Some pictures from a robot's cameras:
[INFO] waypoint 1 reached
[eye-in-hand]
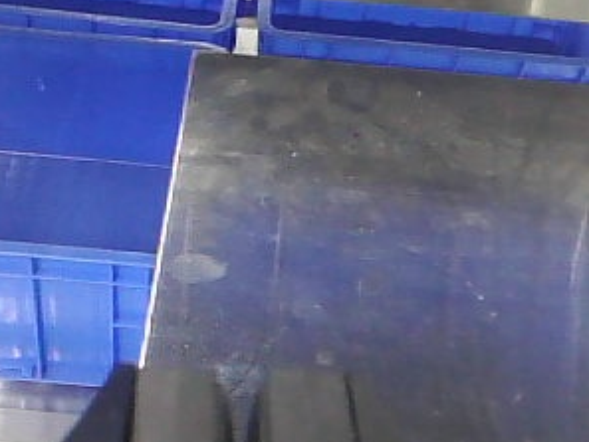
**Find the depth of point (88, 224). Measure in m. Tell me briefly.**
The depth of point (88, 224) is 1.008m.

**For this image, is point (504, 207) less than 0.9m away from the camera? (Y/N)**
Y.

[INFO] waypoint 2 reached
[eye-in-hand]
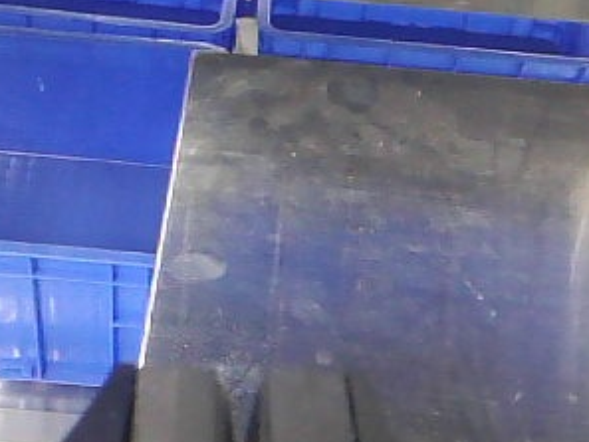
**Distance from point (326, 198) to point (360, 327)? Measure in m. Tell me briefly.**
Taking depth into account, point (360, 327) and point (326, 198) are 0.080m apart.

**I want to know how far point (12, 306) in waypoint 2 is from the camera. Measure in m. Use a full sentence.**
Looking through the camera, point (12, 306) in waypoint 2 is about 0.795m away.

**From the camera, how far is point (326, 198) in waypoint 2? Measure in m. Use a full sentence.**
The range from the camera to point (326, 198) in waypoint 2 is 0.461m.

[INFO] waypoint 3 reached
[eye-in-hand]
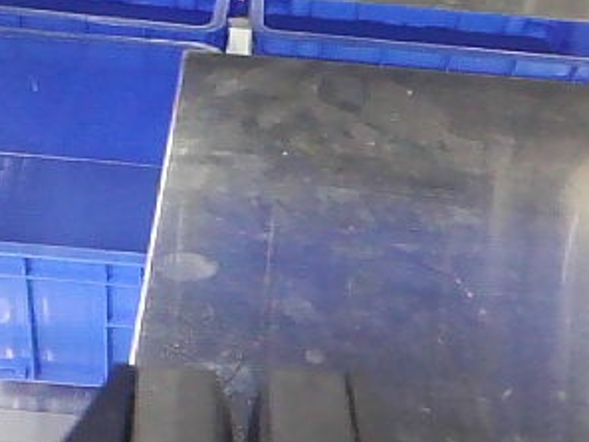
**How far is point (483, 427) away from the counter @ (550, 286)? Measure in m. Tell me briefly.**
The distance separating point (483, 427) and the counter @ (550, 286) is roughly 0.087m.

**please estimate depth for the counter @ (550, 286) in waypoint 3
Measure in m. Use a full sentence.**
Seen from the camera, the counter @ (550, 286) in waypoint 3 lies at a depth of 0.434m.

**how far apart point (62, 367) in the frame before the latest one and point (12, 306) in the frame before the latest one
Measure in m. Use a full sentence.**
Point (12, 306) in the frame before the latest one lies at a distance from point (62, 367) in the frame before the latest one of about 0.087m.

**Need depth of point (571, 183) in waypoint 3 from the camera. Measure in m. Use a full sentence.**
Judging by eye, point (571, 183) in waypoint 3 is 0.490m from the camera.

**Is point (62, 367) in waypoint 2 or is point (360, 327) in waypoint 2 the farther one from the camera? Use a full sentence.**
When point (62, 367) in waypoint 2 and point (360, 327) in waypoint 2 are compared by camera distance, the farther is point (62, 367) in waypoint 2.

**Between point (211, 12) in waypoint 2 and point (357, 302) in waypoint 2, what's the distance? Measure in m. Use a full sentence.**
The actual distance between point (211, 12) in waypoint 2 and point (357, 302) in waypoint 2 is close to 0.765m.

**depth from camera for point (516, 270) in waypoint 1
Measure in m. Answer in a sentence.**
The distance from the camera to point (516, 270) in waypoint 1 comes out to 0.439m.

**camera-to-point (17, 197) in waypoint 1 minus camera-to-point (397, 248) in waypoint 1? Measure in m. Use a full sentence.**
Measured from the camera, point (17, 197) in waypoint 1 sits behind point (397, 248) in waypoint 1 by 0.587m.

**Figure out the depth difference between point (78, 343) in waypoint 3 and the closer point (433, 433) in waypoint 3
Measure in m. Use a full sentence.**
The additional distance from the camera to point (78, 343) in waypoint 3, beyond point (433, 433) in waypoint 3, is 0.460m.

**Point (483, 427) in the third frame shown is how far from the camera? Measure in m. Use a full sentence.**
The depth of point (483, 427) in the third frame shown is 0.374m.

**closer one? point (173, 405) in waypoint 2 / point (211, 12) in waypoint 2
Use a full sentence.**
Comparing point (173, 405) in waypoint 2 and point (211, 12) in waypoint 2, the smaller distance from the camera belongs to point (173, 405) in waypoint 2.

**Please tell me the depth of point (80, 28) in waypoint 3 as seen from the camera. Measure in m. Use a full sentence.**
The camera sees point (80, 28) in waypoint 3 at a depth of 1.007m.

